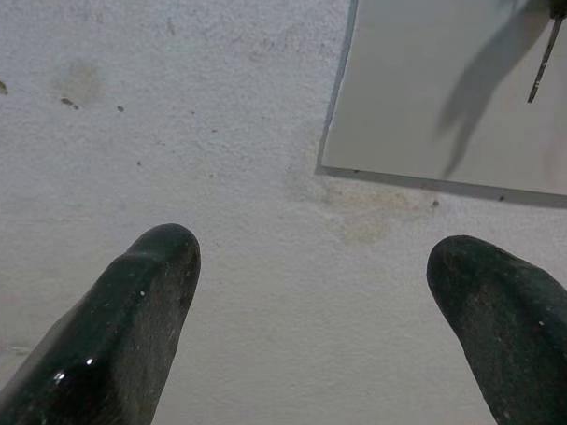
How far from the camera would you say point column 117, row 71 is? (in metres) 0.203m, roughly.
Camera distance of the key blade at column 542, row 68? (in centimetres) Close to 22.5cm.
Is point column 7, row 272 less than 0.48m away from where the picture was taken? Yes.
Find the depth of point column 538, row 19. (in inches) 8.5in.
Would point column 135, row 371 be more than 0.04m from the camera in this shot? Yes.
